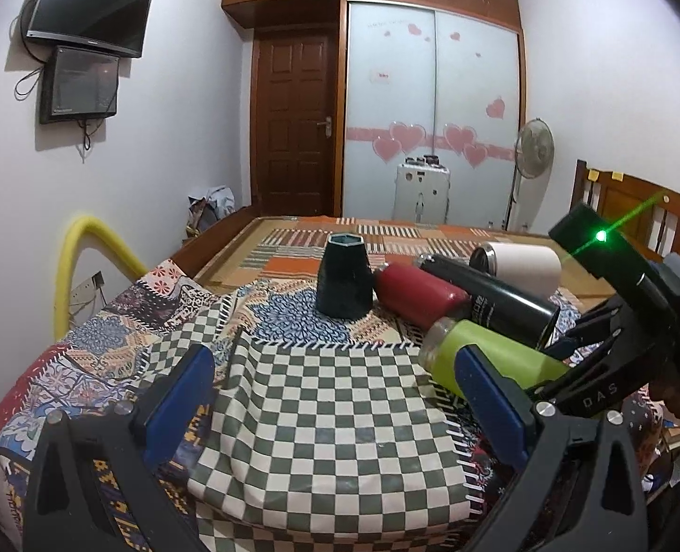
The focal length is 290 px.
For my depth test, please say which of pixel (530, 91) and pixel (451, 333) is the farther object.
Answer: pixel (530, 91)
what is distance of pixel (528, 133) to the camera
Answer: 1.42 m
Along the viewing direction, how far away is pixel (419, 443)?
Answer: 0.18 m
Please report how much more distance separates the camera from pixel (232, 178) than from pixel (484, 409).
Answer: 2.45 m
